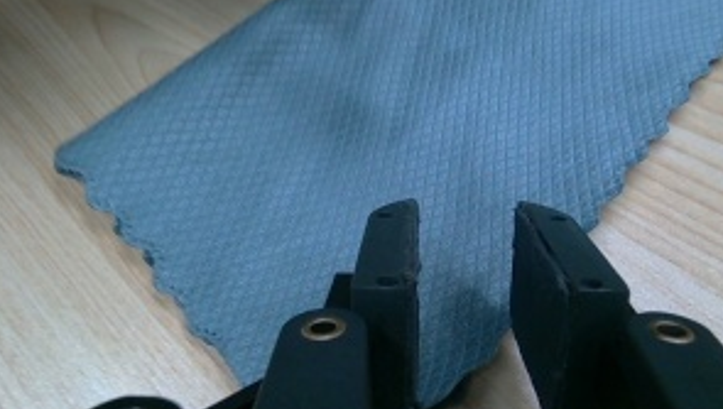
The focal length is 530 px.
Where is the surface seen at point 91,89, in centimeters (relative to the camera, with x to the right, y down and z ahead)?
(-8.0, -3.4, 17.1)

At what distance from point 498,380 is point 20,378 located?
0.337ft

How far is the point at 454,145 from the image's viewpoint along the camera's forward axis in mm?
142

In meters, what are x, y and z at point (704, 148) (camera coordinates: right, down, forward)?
(0.093, -0.015, 0.135)

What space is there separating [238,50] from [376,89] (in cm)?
4.2

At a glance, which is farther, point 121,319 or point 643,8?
point 643,8

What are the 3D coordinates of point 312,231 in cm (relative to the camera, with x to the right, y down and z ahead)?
(-1.0, 0.6, 12.1)

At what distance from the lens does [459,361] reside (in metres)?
0.098

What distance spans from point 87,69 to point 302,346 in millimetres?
148

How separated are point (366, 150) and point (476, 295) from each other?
58mm

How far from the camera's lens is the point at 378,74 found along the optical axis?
160 mm

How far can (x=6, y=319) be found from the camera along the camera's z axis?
5.15 inches

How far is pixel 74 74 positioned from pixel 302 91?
0.074 m

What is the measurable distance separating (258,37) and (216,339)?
0.308 ft

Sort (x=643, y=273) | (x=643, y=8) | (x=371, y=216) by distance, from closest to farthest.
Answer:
1. (x=371, y=216)
2. (x=643, y=273)
3. (x=643, y=8)

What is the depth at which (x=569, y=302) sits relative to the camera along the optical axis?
6.7 centimetres

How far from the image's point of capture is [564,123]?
0.143 meters

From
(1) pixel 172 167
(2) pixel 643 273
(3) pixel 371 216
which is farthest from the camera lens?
(1) pixel 172 167

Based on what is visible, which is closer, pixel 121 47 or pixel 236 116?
pixel 236 116

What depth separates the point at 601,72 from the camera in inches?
5.96

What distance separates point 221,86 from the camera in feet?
0.512

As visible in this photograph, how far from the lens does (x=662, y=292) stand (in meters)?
0.114

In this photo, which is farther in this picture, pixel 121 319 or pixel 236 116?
pixel 236 116
